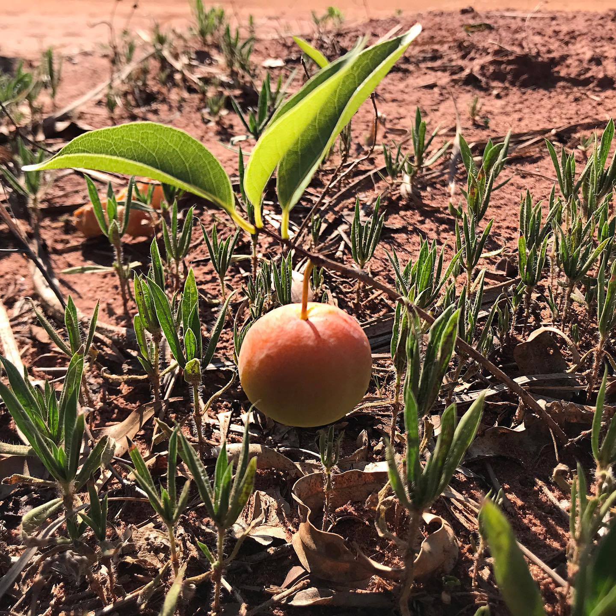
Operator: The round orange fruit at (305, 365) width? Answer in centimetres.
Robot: 4.0cm
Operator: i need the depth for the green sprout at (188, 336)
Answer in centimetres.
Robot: 28.7cm
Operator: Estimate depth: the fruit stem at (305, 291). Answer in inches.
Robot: 10.3in
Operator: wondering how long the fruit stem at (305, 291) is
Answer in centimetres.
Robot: 1.8cm
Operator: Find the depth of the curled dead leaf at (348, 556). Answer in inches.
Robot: 10.9in
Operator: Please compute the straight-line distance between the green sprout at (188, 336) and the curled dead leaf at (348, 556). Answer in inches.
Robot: 3.4in
